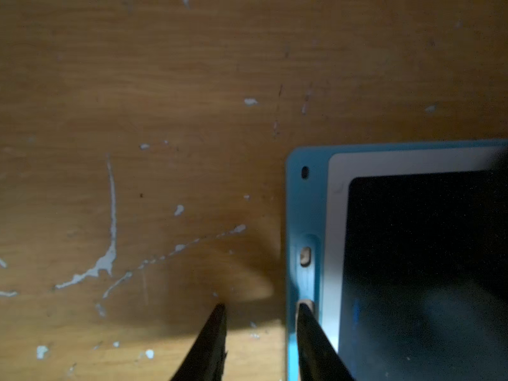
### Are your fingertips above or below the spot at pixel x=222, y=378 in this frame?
above

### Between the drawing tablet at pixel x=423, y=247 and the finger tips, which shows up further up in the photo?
the drawing tablet at pixel x=423, y=247

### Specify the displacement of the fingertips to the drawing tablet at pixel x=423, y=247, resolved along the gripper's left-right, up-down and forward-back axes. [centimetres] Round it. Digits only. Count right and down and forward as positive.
(7, -3, 1)

